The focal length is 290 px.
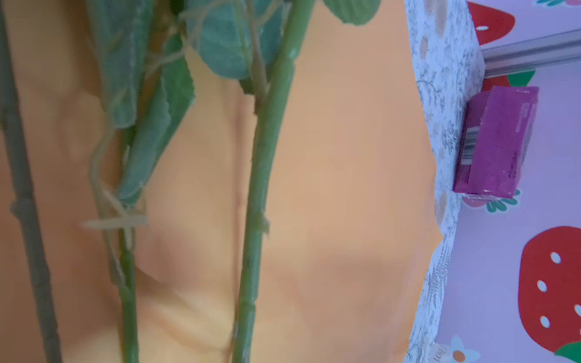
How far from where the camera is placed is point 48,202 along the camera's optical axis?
0.070 metres

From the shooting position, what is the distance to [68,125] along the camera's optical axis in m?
0.074

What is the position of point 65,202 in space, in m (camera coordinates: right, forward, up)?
(-0.065, 0.074, -0.005)

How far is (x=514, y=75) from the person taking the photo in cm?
57.7

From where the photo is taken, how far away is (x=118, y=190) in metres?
0.085

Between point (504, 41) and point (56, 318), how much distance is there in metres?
0.670

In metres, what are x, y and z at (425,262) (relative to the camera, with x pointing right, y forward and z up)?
(0.167, 0.397, -0.099)

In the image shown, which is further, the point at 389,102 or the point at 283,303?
the point at 389,102

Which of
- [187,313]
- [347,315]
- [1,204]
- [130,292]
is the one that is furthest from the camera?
[347,315]

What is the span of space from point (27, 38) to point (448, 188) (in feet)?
1.557

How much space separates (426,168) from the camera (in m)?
0.350

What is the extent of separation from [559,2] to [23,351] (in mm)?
633

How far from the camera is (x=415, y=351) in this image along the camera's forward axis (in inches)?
16.57

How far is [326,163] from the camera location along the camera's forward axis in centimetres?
18.4

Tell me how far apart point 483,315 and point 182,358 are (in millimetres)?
582

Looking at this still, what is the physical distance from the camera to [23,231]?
0.066 meters

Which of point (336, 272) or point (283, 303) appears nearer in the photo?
point (283, 303)

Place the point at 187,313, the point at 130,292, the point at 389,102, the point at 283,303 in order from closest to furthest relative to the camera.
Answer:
the point at 130,292
the point at 187,313
the point at 283,303
the point at 389,102

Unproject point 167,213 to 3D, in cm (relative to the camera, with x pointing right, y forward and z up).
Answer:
(-4.6, 10.1, -1.1)

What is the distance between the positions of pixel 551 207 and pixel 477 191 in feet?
0.550

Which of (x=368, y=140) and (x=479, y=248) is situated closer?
(x=368, y=140)

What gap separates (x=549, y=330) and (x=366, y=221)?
451mm

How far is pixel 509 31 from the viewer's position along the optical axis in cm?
53.4
